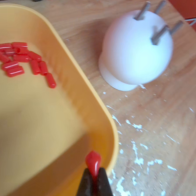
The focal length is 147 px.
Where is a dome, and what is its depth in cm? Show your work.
Pixel: (131, 56)
Opposite edges: (122, 16), (158, 77)
Span in pixels = sqrt((158 - 122)**2 + (77 - 16)**2) = 71 px
Real span ~ 10.9 cm
Depth = focal length * real span / span in pixels = 147 * 10.9 / 71 = 22.6 cm
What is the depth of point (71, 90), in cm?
22.8
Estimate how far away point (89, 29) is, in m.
0.34
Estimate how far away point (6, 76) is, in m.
0.23
